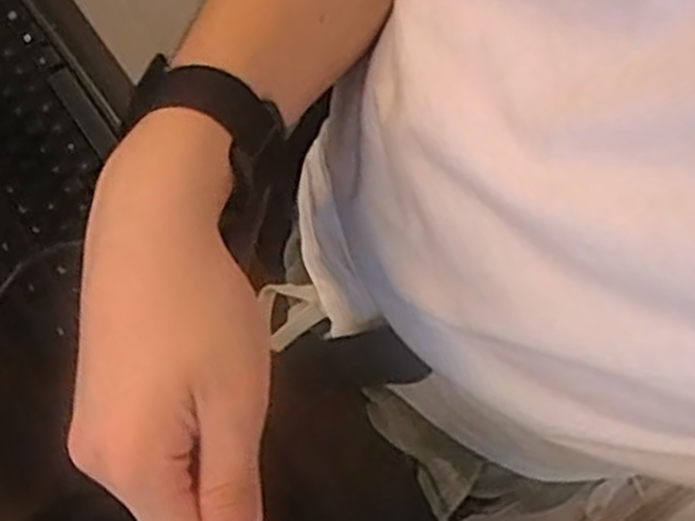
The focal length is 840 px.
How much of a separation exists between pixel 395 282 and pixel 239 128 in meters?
0.109

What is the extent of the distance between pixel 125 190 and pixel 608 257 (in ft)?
0.525

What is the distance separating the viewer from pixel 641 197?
25.3cm

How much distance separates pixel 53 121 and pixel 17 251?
109mm

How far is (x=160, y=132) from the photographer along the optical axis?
29.8 centimetres

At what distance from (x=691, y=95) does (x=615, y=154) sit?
3.2 centimetres

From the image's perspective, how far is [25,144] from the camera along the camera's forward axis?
0.618 m

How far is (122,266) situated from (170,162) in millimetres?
41

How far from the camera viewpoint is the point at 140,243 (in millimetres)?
271

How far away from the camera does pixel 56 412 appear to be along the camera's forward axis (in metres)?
0.575

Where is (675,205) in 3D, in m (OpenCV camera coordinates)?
(0.088, -0.015, 0.244)

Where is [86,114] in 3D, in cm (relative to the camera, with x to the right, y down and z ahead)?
(-20.7, -11.7, 64.0)

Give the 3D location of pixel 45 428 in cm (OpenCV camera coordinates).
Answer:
(-21.4, 11.9, 56.9)

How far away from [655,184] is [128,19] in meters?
1.446

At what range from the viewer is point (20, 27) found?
641 millimetres

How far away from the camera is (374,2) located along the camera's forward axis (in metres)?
0.371

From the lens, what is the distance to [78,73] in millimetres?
648

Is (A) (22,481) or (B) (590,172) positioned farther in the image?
(A) (22,481)

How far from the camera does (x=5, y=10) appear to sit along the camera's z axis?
0.640m
